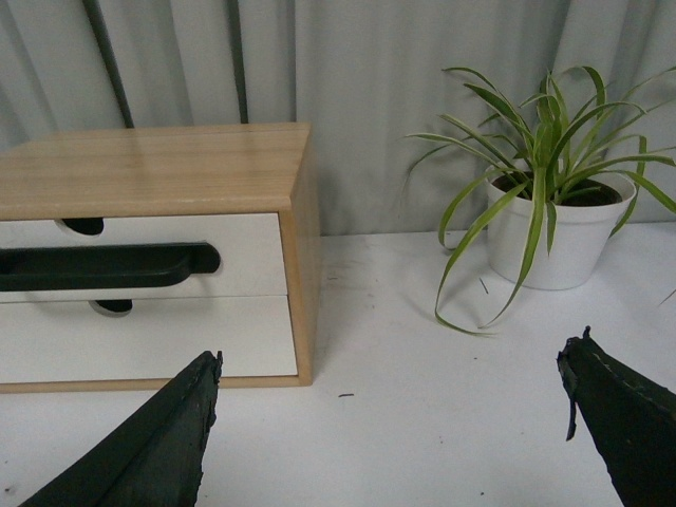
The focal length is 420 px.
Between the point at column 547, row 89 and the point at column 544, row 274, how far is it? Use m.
about 0.257 meters

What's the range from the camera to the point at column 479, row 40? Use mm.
about 563 millimeters

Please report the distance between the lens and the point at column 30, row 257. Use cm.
about 34.8 centimeters

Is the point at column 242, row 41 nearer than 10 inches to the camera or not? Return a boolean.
false

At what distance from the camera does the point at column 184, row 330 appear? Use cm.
about 40.2 centimeters

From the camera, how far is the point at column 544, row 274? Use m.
about 0.563 meters

